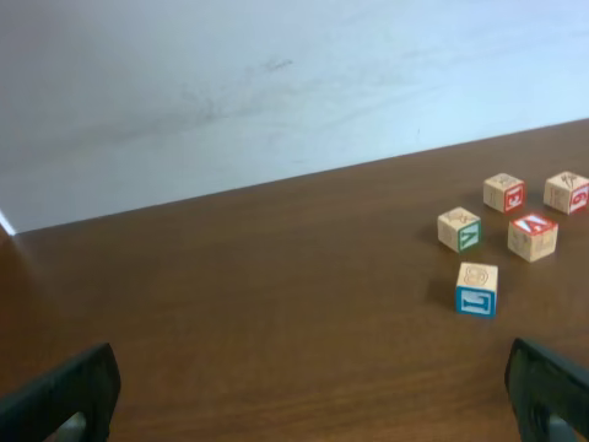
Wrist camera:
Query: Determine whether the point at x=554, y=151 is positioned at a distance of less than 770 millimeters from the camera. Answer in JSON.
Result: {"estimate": true}
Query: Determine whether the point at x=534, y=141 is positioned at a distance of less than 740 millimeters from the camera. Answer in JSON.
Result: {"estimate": true}
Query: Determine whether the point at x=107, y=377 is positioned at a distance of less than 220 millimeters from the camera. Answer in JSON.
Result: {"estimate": true}
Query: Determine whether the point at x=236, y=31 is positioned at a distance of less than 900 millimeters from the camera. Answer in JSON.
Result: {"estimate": true}
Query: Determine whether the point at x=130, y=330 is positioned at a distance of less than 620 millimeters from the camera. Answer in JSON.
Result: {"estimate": true}
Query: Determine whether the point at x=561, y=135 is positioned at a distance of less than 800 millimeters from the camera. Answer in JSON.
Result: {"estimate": true}
